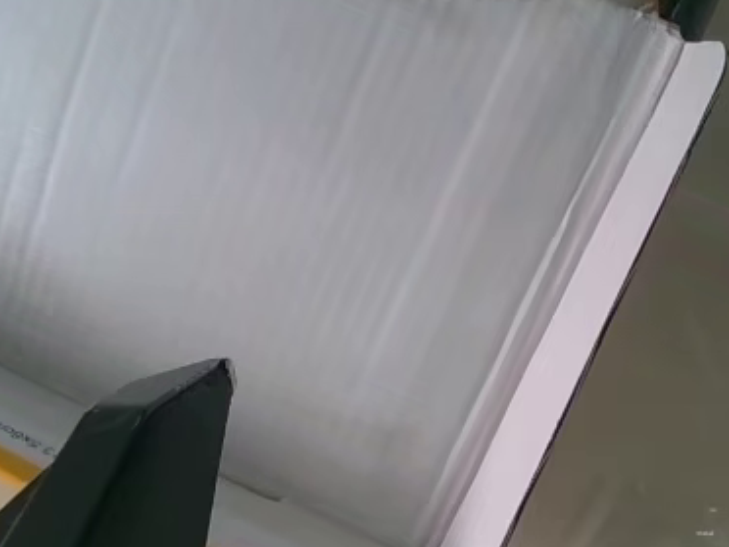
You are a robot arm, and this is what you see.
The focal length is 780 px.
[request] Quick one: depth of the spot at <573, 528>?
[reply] 19.9 cm.
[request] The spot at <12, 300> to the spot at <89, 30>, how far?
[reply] 7.1 cm.
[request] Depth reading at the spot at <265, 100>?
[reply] 18.6 cm.
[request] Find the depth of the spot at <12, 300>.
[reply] 20.8 cm.
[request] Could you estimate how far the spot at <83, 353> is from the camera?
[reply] 20.5 cm.
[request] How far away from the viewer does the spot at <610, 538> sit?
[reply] 19.8 cm.
